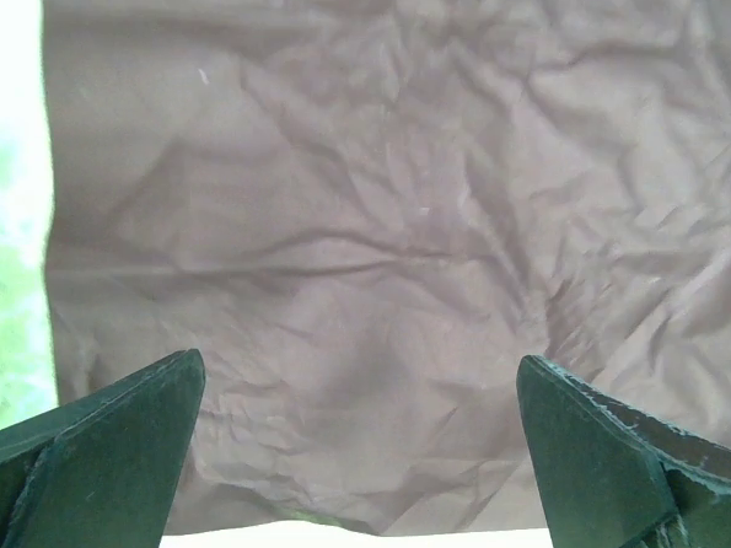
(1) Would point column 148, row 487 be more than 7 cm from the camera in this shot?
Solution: yes
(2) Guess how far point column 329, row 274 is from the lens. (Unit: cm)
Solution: Somewhere near 27.7 cm.
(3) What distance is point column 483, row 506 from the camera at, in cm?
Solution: 29.8 cm or so.
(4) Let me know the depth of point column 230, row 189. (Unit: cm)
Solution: Roughly 26.7 cm.
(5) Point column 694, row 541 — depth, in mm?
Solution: Its depth is about 63 mm.
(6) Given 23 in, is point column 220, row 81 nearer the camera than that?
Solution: yes
